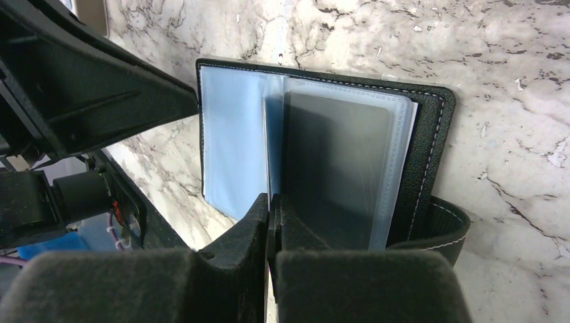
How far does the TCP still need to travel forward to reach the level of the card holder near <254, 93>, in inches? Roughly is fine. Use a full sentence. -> Looking down the gripper's axis, the fingertips are behind the card holder near <254, 93> by 2in.
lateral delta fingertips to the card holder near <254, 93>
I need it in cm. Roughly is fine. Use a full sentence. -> For the fingers to line up with the card holder near <254, 93>, the hand should shift 1cm to the left.
